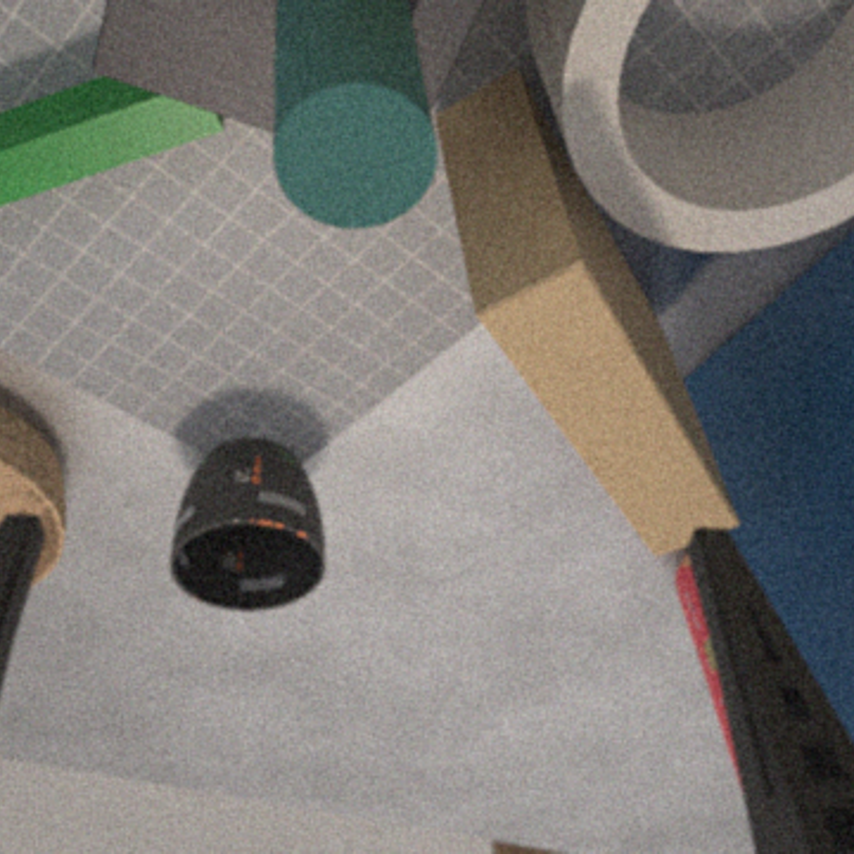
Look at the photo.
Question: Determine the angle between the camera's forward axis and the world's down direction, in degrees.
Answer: 47°

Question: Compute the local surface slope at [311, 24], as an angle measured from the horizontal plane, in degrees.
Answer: 90°

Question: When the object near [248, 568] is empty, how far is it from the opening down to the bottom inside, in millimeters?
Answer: 39mm

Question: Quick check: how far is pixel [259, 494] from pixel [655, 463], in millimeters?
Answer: 140mm

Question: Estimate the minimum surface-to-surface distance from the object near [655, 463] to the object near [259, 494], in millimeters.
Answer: 106mm

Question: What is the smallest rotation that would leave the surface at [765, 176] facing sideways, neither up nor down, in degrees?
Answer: 0°

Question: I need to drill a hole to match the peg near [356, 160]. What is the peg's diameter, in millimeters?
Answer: 27mm

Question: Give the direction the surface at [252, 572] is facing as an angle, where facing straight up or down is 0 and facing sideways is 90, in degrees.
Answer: 85°

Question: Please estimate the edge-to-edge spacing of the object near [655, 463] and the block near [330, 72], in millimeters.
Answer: 22mm

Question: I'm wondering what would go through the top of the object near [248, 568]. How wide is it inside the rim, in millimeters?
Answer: 52mm

